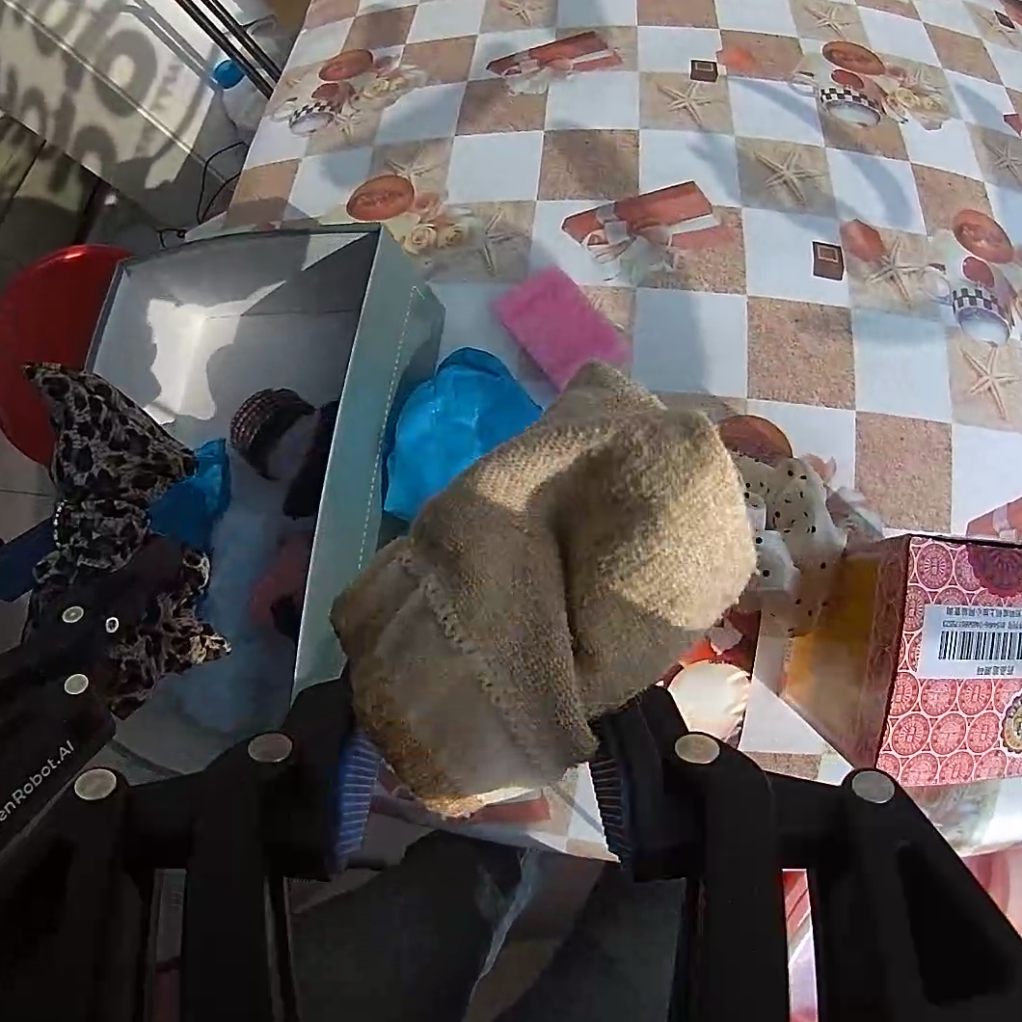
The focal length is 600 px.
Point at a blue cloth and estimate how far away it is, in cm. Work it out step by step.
Pixel: (470, 409)
Opposite edges: (386, 473), (509, 373)
Apparent size = sqrt((509 - 386)^2 + (473 - 373)^2) = 159 px
Physical size: about 7.9 cm
Depth = focal length * physical size / apparent size = 600 * 7.9 / 159 = 29.8 cm
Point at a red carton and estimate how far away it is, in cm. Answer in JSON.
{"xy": [936, 660], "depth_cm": 13.1}
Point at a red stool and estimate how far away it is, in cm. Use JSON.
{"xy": [52, 304], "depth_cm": 59.4}
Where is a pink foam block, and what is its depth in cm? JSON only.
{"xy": [545, 312], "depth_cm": 31.8}
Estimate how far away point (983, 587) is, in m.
0.130
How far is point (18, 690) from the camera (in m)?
0.108
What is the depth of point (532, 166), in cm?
36.0
